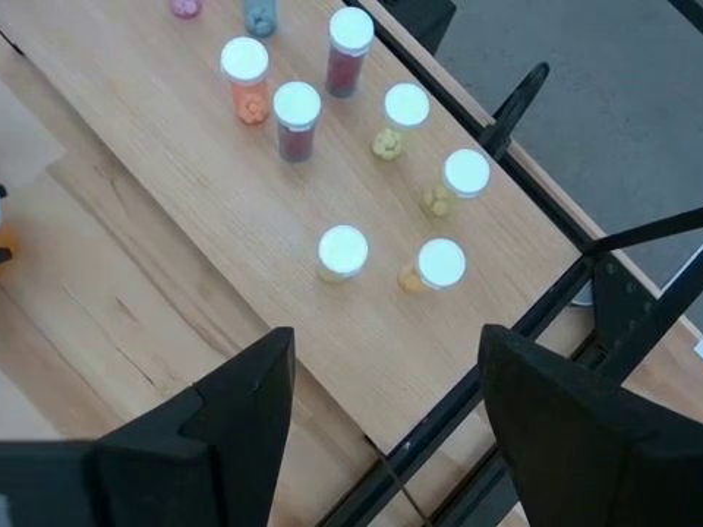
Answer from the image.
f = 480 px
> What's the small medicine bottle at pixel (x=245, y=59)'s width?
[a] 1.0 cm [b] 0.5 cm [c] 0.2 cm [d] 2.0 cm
d
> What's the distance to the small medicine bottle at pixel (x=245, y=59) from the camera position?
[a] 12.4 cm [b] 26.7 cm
b
